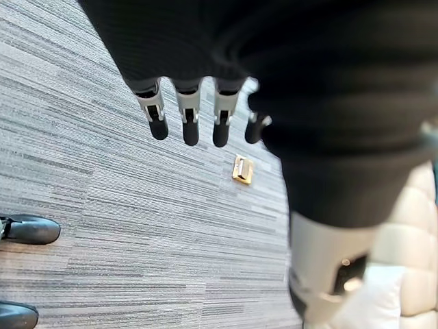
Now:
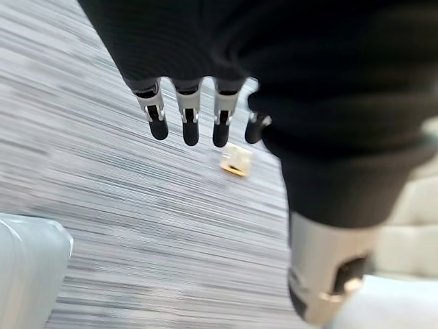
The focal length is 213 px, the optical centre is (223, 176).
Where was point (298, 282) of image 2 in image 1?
on the gripper
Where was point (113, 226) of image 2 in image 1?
[153, 238]
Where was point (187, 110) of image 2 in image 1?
on the gripper
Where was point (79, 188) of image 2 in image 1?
[123, 208]
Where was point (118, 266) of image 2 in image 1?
[158, 271]
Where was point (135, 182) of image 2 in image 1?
[167, 198]
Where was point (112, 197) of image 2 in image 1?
[150, 213]
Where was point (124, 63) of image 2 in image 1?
on the gripper
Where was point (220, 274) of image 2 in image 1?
[231, 267]
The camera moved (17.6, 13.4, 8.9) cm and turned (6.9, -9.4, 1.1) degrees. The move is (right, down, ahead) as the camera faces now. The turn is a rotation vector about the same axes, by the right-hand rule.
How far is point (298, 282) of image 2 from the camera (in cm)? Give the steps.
In image 1: it moves with the camera, so can't triangulate
Depth by eye ≈ 7.2 cm
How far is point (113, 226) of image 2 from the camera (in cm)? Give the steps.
In image 1: (153, 238)
Lens distortion: small
With the camera's turn undone = (153, 238) rotated by (-6.9, 9.4, -1.1) degrees = (189, 265)
Shift in x = 189 − 113 = 76 px
Pixels from centre = 189 − 223 = -34 px
Depth = (focal length × move right − pixels from centre × move ahead) ÷ shift = (213 × 17.6 − (-34) × 8.9) ÷ 76 = (3748.8 − (-302.6)) ÷ 76 = 4051.4 ÷ 76 = 53.3 cm
